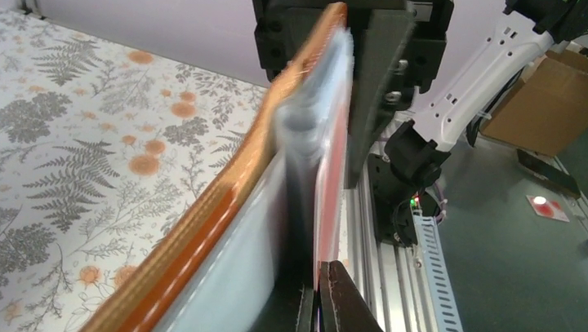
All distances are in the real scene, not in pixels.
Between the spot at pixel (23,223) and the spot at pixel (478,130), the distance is 87.9 cm.
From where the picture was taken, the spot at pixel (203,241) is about 5.6 cm away.
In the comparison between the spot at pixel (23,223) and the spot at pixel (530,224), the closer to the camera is the spot at pixel (23,223).
